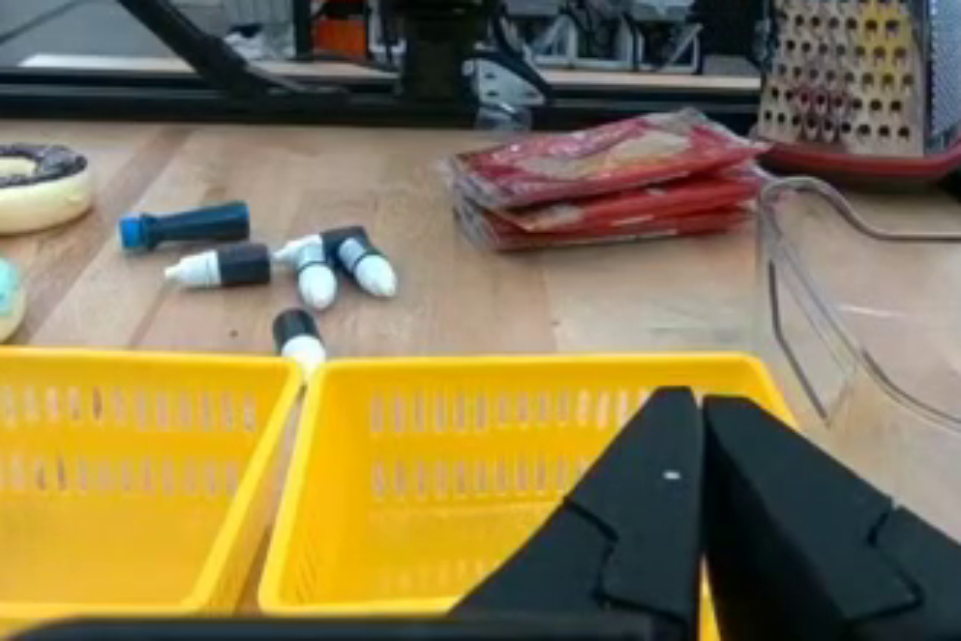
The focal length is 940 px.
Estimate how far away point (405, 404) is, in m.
0.315
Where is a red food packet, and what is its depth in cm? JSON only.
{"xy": [660, 146], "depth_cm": 56.0}
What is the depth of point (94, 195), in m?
0.538
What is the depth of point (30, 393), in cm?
30.1
